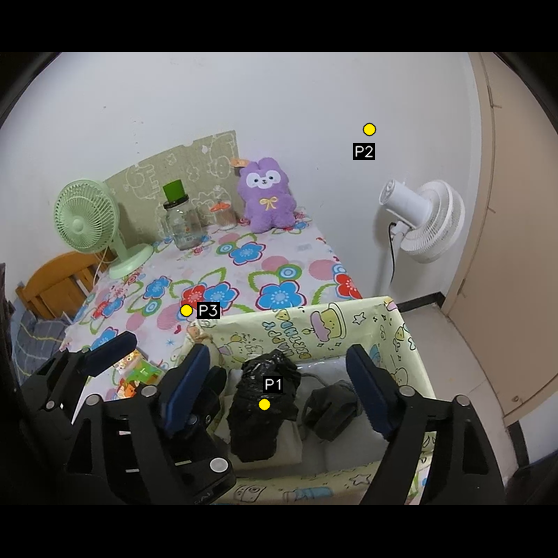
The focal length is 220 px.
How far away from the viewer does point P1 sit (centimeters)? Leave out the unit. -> 15.1
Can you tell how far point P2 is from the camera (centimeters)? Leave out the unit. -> 49.1
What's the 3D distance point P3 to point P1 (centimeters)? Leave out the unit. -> 26.1
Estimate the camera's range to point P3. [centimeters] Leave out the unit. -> 35.7
